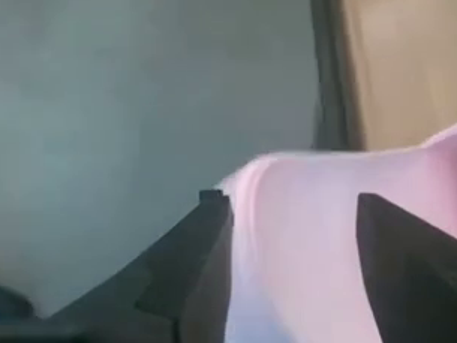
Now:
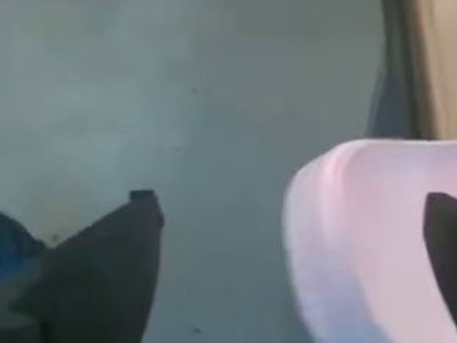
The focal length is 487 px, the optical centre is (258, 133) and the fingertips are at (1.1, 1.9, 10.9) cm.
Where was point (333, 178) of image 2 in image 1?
[246, 194]
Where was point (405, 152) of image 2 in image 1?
[322, 164]
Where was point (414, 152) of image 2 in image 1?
[331, 164]
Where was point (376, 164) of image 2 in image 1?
[291, 178]
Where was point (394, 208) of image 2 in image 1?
[313, 221]
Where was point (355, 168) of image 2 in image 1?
[268, 183]
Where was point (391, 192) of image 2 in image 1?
[309, 205]
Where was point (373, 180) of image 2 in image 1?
[288, 194]
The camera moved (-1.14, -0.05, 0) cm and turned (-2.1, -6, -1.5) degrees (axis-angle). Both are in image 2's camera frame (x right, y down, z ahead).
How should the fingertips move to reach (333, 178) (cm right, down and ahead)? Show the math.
In image 1: (246, 194)
Lens distortion: small
With the camera's turn undone = (246, 194) rotated by (2.1, 6, 1.5) degrees = (296, 176)
Shift in x = 296 − 333 = -37 px
Pixels from centre = 296 − 258 = 38 px
Depth = (focal length × move right − pixels from centre × move ahead) ÷ shift = (487 × (-1.14) − 38 × 0) ÷ (-37) = (-555.18 − 0) ÷ (-37) = -555.18 ÷ (-37) = 15.0 cm
Right of the camera = (x − centre x) × depth ÷ focal length = (333 − 258) × 15.0 ÷ 487 = 2.3 cm
Down from the camera = (y − centre y) × depth ÷ focal length = (178 − 133) × 15.0 ÷ 487 = 1.4 cm
Offset = (right, down, depth) − fingertips = (2.3, 1.4, 15.0) − (1.1, 1.9, 10.9) = (1.2, -0.5, 4.1) cm
Between the fingers? no
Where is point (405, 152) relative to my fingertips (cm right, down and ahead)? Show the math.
In image 1: (322, 164)
Lens distortion: small
With the camera's turn undone = (322, 164) rotated by (2.1, 6, 1.5) degrees = (374, 149)
Shift in x = 374 − 405 = -31 px
Pixels from centre = 374 − 258 = 116 px
Depth = (focal length × move right − pixels from centre × move ahead) ÷ shift = (487 × (-1.14) − 116 × 0) ÷ (-31) = (-555.18 − 0) ÷ (-31) = -555.18 ÷ (-31) = 17.9 cm
Right of the camera = (x − centre x) × depth ÷ focal length = (405 − 258) × 17.9 ÷ 487 = 5.4 cm
Down from the camera = (y − centre y) × depth ÷ focal length = (152 − 133) × 17.9 ÷ 487 = 0.7 cm
Offset = (right, down, depth) − fingertips = (5.4, 0.7, 17.9) − (1.1, 1.9, 10.9) = (4.3, -1.2, 7.0) cm
Between the fingers? no
